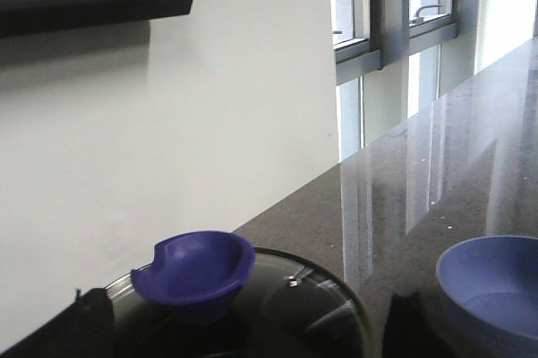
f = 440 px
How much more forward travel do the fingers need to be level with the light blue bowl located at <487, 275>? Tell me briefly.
Around 11.1 inches forward.
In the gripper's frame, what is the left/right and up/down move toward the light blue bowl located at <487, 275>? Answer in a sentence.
It's 9.2 inches right and 6.0 inches down.
